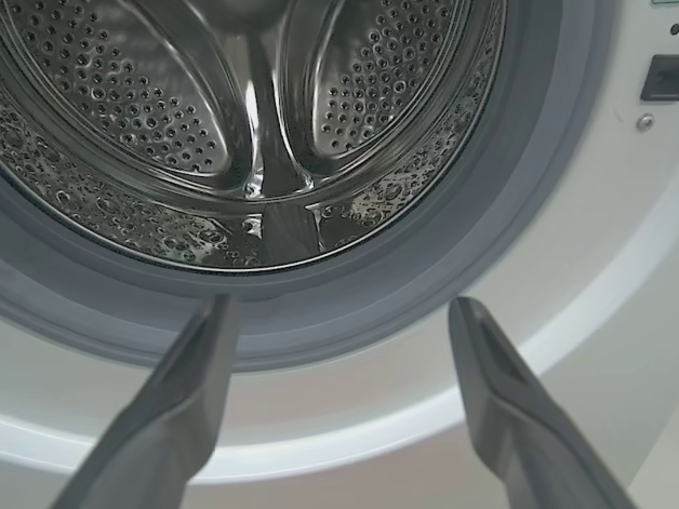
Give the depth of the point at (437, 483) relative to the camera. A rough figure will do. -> 0.36 m from the camera.
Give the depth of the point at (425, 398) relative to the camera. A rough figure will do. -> 0.33 m from the camera.
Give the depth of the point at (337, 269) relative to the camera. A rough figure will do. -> 0.30 m from the camera.
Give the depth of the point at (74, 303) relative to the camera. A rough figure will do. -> 0.26 m from the camera.
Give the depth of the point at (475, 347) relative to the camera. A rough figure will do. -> 0.09 m from the camera.
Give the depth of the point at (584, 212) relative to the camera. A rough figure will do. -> 0.27 m from the camera.
